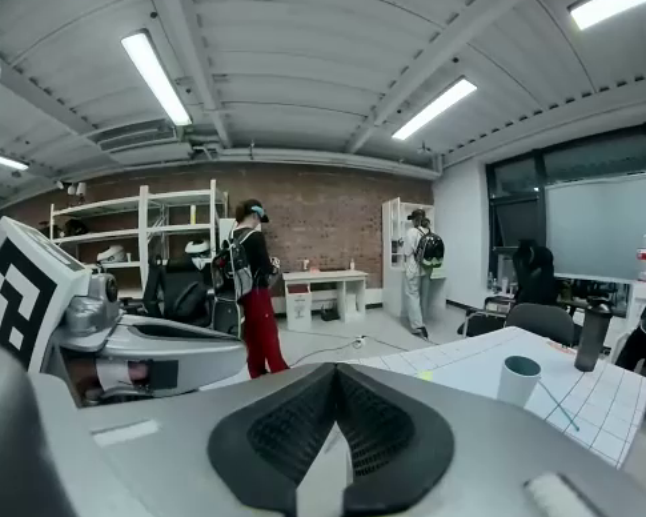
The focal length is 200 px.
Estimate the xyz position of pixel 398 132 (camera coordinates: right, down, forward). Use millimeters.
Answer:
(886, -1516, 2081)

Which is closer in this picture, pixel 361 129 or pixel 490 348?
pixel 490 348

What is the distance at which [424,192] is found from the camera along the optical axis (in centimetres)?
365.1

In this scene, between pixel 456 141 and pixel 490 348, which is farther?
pixel 456 141

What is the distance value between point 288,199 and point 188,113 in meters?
1.804

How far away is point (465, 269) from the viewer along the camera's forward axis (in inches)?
116.52

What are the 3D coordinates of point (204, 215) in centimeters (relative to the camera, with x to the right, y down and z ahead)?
(-178.1, -64.9, 278.1)

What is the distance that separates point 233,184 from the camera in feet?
9.527

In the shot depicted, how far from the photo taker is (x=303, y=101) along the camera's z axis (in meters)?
2.055

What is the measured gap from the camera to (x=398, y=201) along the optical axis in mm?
3041

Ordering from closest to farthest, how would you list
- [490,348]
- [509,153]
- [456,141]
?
[490,348] → [509,153] → [456,141]

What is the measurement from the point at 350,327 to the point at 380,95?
2.982 m

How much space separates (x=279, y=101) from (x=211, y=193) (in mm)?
1367

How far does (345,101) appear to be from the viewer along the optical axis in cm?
204.6

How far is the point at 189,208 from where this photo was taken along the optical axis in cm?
273.6

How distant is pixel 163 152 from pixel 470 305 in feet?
17.393

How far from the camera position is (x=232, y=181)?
289.5cm
